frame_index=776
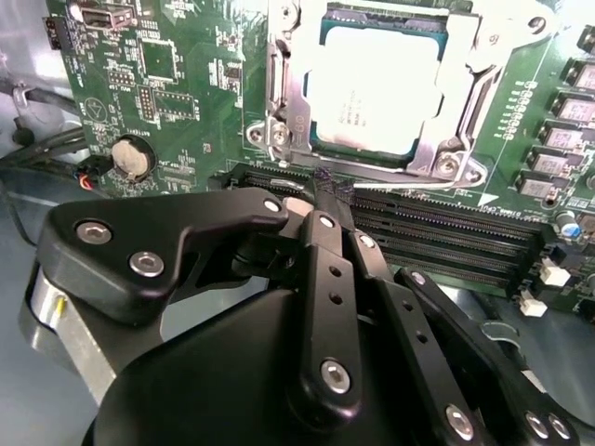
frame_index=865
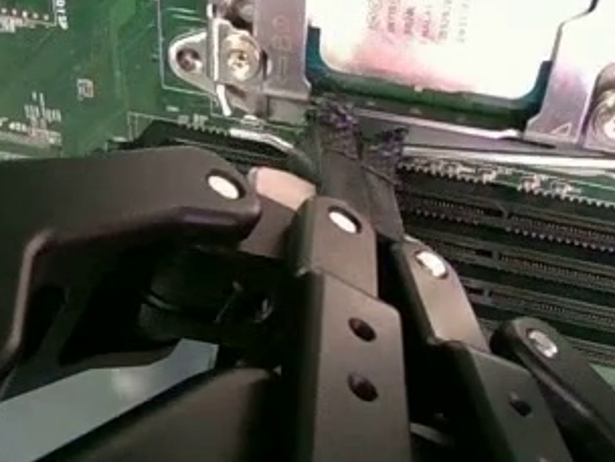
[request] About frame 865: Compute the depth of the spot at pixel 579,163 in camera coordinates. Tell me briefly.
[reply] 15.0 centimetres or so.
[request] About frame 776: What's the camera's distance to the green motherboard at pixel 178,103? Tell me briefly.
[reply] Close to 16.7 centimetres.
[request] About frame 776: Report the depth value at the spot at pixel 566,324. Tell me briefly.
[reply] Depth: 17.3 centimetres.
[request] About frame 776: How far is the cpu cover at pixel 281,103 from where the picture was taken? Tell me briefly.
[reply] 14.8 centimetres.
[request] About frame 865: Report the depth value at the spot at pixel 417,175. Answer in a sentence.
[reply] I'd say 16.2 centimetres.
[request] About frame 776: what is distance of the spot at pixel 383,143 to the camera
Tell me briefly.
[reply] 14.5 centimetres, roughly.
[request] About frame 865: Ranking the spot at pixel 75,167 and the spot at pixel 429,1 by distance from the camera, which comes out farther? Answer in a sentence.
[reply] The spot at pixel 429,1 is further away.
